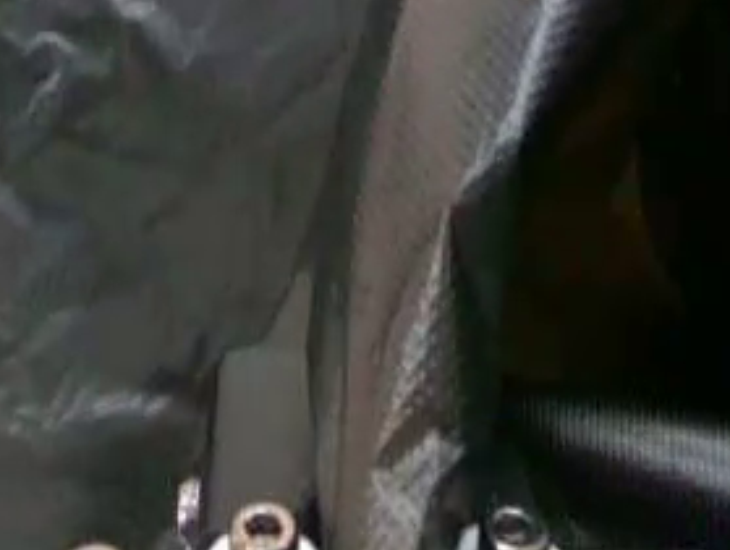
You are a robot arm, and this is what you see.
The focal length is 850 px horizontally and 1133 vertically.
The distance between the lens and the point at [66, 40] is 338 millimetres.
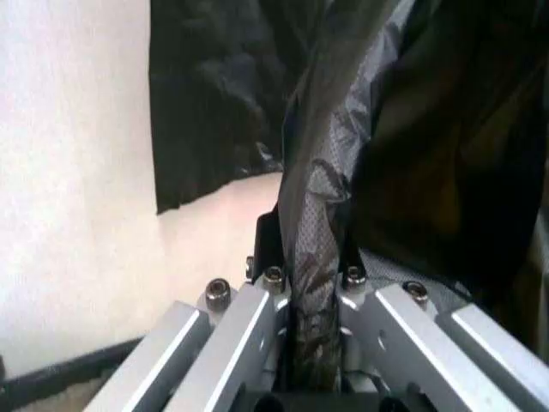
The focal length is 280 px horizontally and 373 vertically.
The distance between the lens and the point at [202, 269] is 473 millimetres.
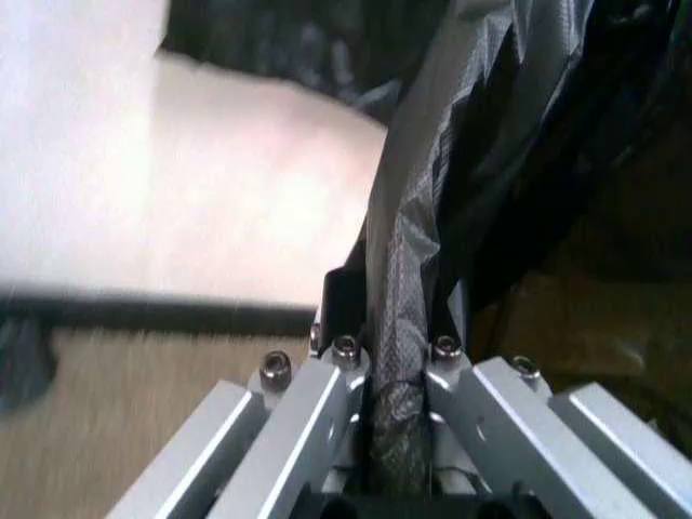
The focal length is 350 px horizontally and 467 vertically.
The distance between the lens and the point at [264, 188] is 390 millimetres.
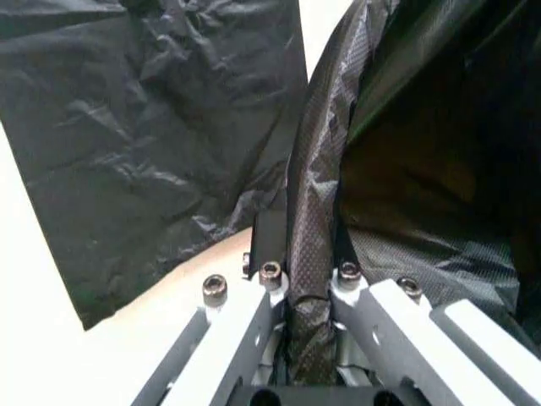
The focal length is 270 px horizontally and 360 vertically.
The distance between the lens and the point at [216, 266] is 393 millimetres.
